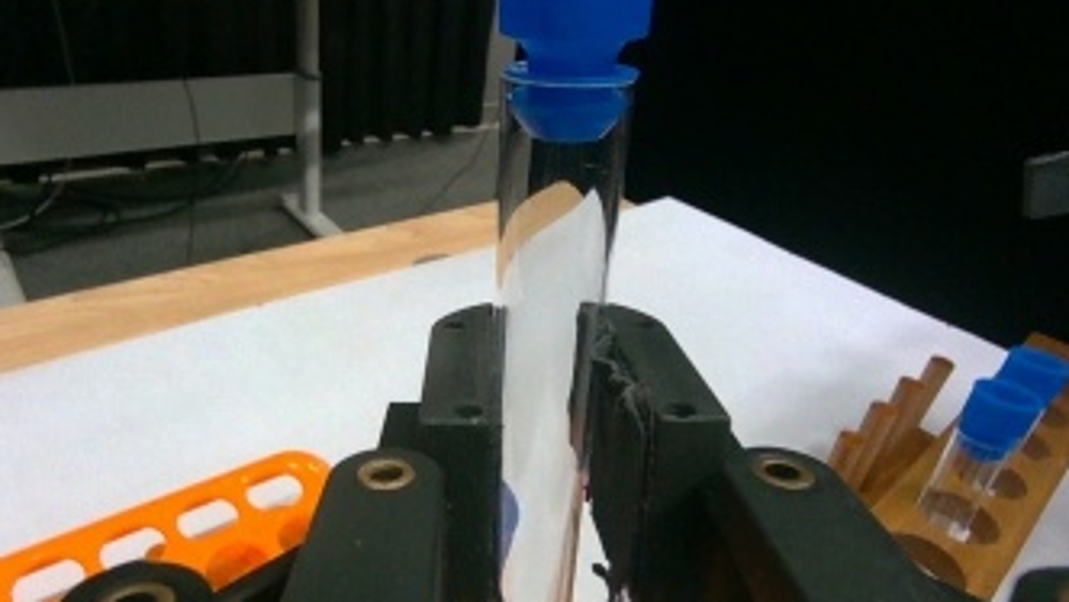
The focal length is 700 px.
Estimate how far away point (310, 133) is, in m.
1.762
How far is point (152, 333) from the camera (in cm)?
37.7
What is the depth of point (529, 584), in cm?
9.1
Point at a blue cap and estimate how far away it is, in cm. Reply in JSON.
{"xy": [999, 413], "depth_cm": 18.5}
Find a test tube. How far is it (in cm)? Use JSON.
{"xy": [565, 114], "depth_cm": 6.3}
